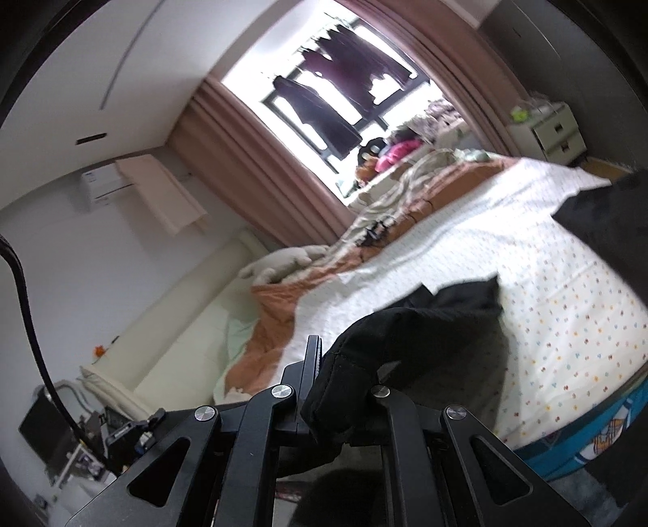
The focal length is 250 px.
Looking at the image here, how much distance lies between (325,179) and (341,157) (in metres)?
0.533

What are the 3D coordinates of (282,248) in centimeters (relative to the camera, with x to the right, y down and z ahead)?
(-38.5, -26.5, 213.8)

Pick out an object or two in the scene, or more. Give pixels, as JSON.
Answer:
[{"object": "sheet", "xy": [547, 276]}, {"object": "black garment", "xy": [425, 324]}]

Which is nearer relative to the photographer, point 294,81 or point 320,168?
point 294,81

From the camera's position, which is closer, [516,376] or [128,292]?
[516,376]

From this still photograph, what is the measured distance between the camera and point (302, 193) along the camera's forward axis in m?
1.827

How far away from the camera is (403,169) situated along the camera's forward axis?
1.631 meters

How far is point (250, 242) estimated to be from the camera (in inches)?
83.59

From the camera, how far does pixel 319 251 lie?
5.542 ft

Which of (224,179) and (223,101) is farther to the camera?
(224,179)

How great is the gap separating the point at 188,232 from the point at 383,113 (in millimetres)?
2184

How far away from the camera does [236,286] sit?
1.732m

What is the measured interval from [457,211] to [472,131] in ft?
3.509

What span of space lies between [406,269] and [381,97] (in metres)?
2.150

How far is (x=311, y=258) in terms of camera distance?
162.8 centimetres

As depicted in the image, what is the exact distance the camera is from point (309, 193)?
1.811m

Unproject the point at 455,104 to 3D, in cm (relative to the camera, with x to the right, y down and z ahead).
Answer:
(86.0, -115.9, 119.7)

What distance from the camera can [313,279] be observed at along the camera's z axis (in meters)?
1.293
